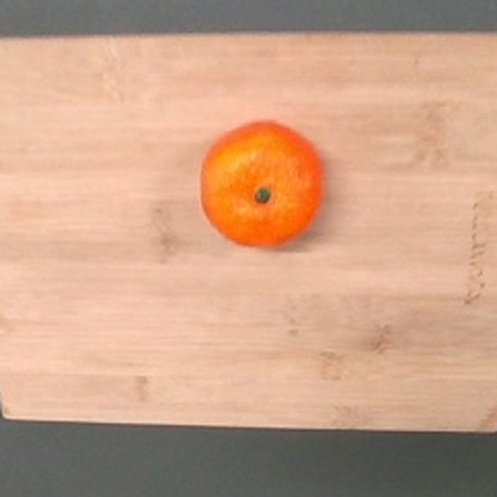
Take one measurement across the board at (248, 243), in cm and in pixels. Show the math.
Real size ≈ 23.8 cm
Edges: (248, 35), (248, 426)
Size in the image = 426 − 35 = 391 px
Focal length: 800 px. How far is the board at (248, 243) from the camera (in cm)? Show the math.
Depth = focal length × real size ÷ size in the image = 800 × 23.8 ÷ 391 = 48.7 cm
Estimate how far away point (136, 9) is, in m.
0.44
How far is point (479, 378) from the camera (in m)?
0.50
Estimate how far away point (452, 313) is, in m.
0.49
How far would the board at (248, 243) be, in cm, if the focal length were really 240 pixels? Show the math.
Depth = focal length × real size ÷ size in the image = 240 × 23.8 ÷ 391 = 14.6 cm
